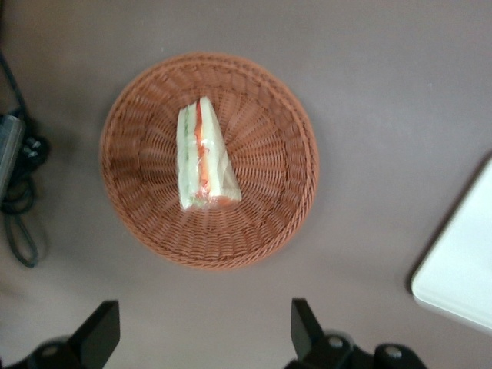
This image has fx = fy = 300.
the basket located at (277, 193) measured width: 29 cm.
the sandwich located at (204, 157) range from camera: 34 cm.
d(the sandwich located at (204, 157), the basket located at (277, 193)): 14 cm.
